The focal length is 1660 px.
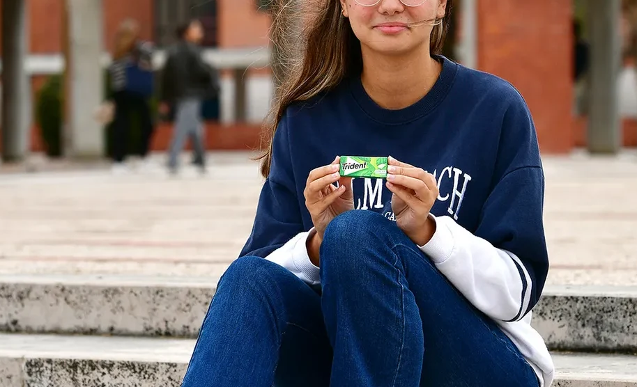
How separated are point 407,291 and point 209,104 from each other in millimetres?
38058

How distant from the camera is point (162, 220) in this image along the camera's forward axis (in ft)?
32.5

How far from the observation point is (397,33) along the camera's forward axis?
12.1 ft

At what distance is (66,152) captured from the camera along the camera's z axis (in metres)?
21.4

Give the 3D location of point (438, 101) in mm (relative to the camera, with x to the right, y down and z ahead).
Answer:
(271, -210, 3766)

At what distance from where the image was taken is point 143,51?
59.8ft

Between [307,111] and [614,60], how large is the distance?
1847 centimetres

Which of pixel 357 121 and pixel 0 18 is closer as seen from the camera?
pixel 357 121

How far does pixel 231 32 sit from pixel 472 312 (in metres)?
39.8

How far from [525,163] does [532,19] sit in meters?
16.3

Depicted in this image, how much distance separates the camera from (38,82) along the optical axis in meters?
38.2

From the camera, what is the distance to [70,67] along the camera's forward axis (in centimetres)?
2147

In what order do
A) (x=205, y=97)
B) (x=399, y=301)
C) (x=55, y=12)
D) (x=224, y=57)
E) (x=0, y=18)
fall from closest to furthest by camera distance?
1. (x=399, y=301)
2. (x=205, y=97)
3. (x=0, y=18)
4. (x=224, y=57)
5. (x=55, y=12)

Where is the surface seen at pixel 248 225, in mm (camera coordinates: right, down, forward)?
(-401, 181, 9494)

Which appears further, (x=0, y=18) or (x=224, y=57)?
(x=224, y=57)

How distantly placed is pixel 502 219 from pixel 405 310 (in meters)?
0.34

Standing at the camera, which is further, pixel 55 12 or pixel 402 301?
pixel 55 12

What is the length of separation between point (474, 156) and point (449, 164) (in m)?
0.06

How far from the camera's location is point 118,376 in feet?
15.6

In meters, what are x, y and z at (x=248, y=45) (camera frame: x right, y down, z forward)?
(-1.77, -3.74, 41.90)

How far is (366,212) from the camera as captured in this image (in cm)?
348

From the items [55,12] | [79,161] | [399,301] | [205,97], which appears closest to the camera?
[399,301]

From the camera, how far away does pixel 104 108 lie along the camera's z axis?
59.7 ft
